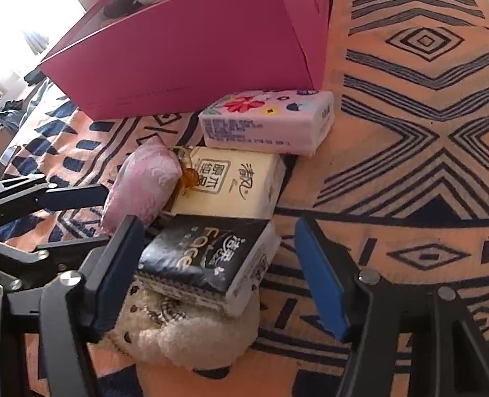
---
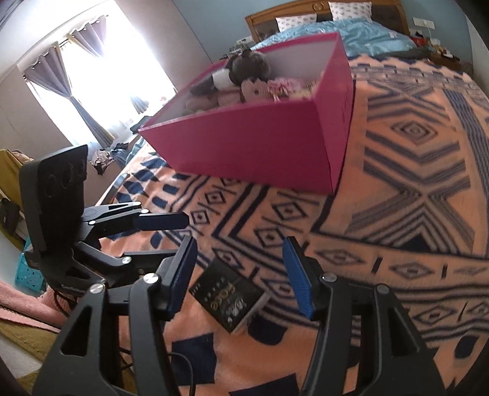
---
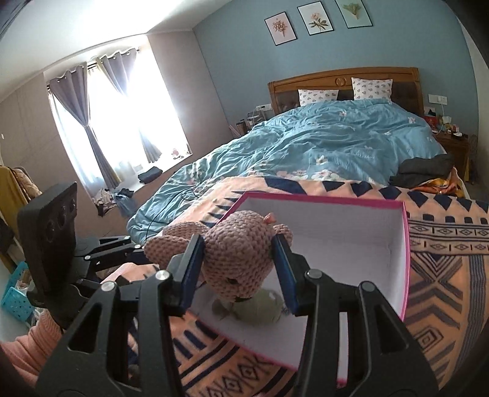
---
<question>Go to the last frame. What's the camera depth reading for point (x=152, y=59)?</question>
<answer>Approx. 1809 millimetres.</answer>
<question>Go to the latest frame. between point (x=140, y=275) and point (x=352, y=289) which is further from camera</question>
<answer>Point (x=140, y=275).</answer>
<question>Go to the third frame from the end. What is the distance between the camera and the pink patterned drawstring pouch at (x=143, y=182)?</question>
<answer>Approx. 158 millimetres.</answer>
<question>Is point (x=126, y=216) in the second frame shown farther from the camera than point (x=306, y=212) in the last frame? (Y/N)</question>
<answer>N.</answer>
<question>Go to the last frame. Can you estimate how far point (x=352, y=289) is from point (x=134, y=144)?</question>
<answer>Approx. 2510 millimetres.</answer>
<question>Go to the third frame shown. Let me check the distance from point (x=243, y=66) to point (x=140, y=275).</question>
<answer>Approx. 2480 millimetres.</answer>
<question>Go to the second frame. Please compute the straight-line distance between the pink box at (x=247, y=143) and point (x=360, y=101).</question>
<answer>Approx. 206 millimetres.</answer>
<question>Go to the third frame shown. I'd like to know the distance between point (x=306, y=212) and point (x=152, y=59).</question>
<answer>Approx. 2611 millimetres.</answer>
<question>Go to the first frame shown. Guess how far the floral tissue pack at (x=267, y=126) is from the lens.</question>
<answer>Approx. 150 millimetres.</answer>
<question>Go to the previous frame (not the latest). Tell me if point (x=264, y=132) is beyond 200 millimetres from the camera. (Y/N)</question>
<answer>N.</answer>
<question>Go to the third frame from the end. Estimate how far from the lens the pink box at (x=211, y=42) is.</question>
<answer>Approx. 163 millimetres.</answer>
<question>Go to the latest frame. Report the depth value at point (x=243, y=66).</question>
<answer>Approx. 2043 millimetres.</answer>
